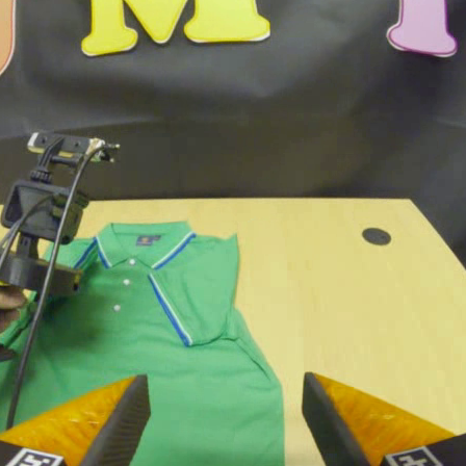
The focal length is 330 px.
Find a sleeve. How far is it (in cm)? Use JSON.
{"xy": [195, 282], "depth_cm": 47.9}
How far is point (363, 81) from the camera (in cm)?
52.0
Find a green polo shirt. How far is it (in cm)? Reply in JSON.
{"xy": [149, 324], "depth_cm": 41.3}
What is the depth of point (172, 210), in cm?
67.2
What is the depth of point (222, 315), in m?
0.414
